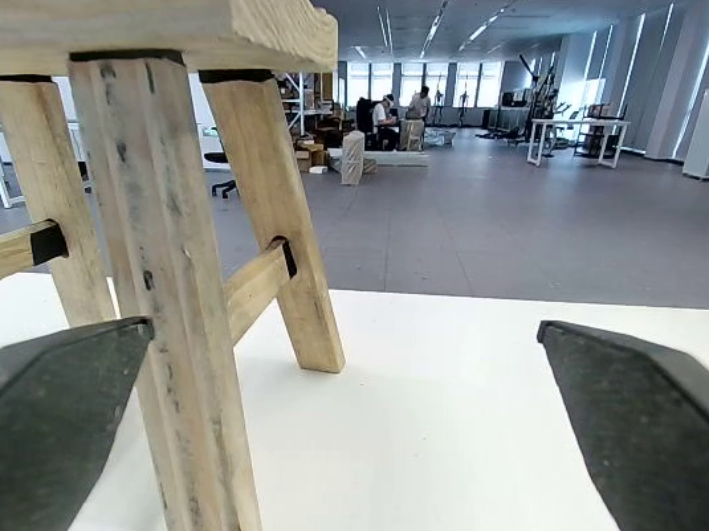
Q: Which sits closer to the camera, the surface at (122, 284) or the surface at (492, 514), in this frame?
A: the surface at (122, 284)
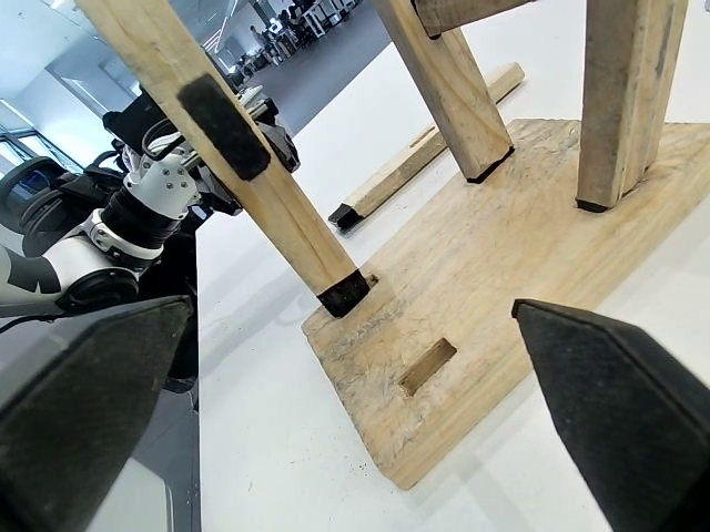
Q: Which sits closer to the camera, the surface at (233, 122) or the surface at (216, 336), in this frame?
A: the surface at (233, 122)
